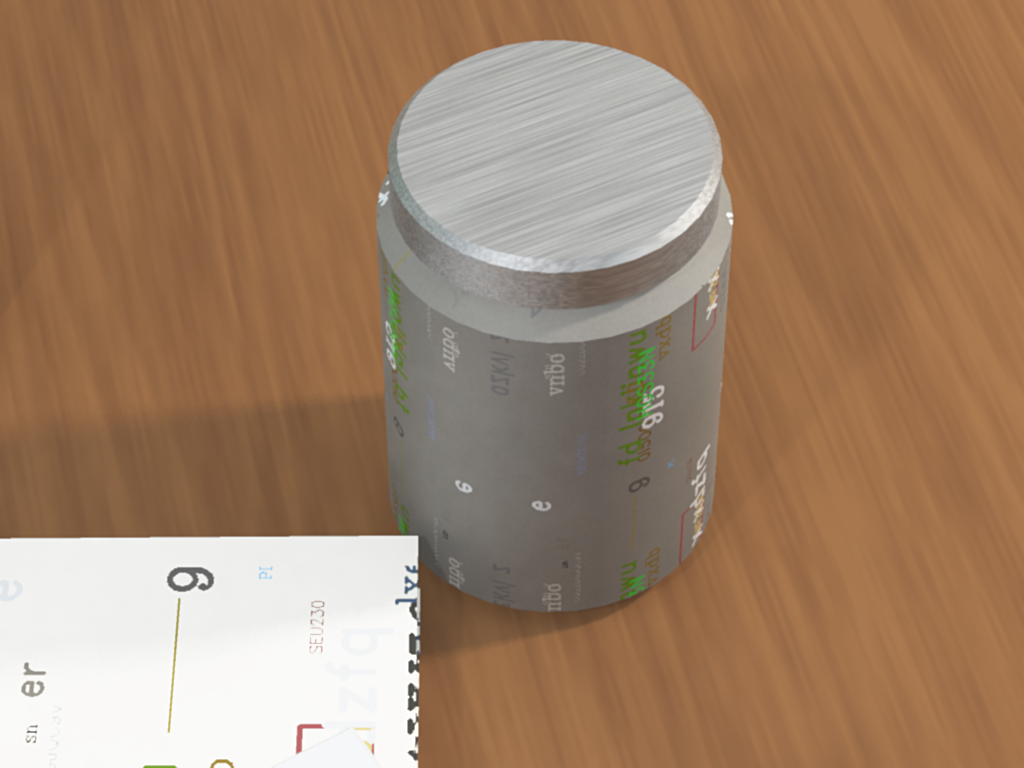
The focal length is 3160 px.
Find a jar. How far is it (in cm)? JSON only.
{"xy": [553, 322], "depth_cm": 66.9}
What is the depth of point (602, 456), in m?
0.699
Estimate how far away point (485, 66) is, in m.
0.698
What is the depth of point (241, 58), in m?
0.876
